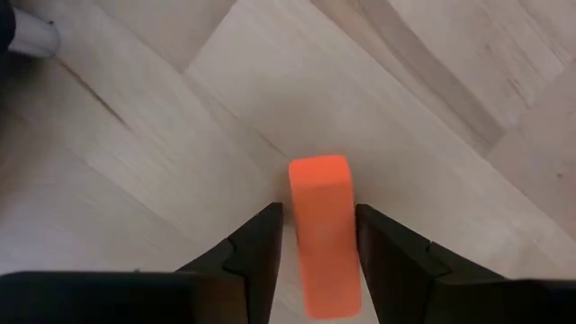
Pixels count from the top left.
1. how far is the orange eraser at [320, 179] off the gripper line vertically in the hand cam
up by 19 mm
